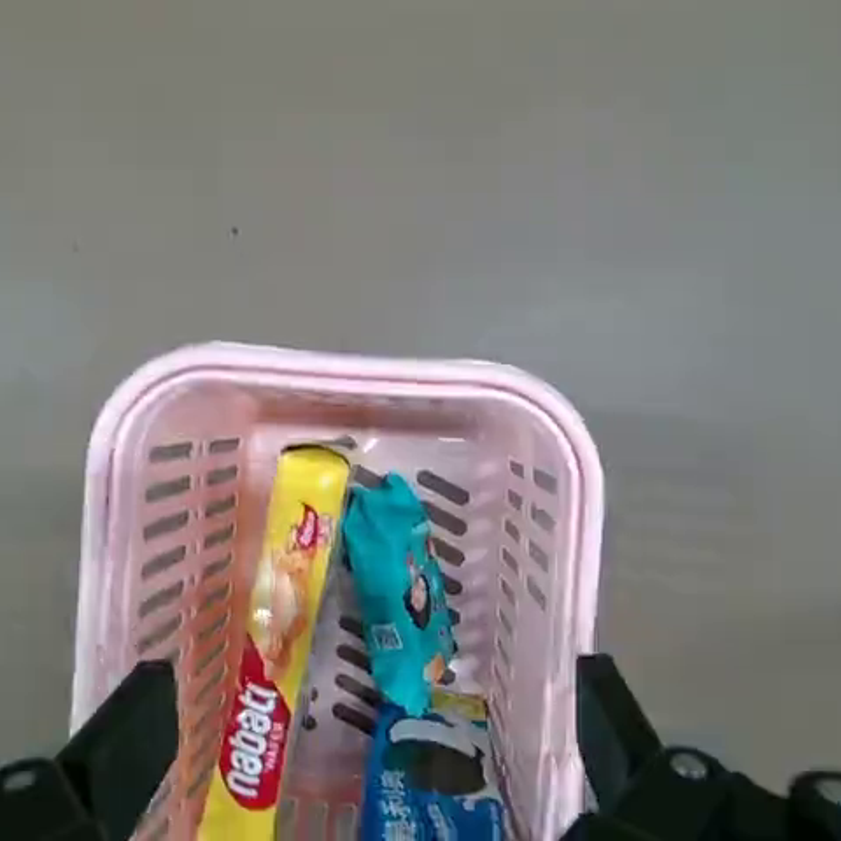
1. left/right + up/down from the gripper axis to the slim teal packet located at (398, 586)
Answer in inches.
Go 0.1 in left and 2.2 in down.
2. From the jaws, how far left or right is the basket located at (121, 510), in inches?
4.3 in left, more or less.
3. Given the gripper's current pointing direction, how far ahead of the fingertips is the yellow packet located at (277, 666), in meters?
0.151 m.
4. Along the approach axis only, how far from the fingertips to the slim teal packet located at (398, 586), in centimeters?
Close to 20.0 cm.
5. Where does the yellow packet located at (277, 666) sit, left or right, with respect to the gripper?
That's left.
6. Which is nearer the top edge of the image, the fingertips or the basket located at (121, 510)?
The basket located at (121, 510) is closer to the top edge than the fingertips.
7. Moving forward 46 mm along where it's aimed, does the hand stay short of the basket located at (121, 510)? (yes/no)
Yes
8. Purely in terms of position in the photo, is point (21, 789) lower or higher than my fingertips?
Point (21, 789) is lower in the photo.
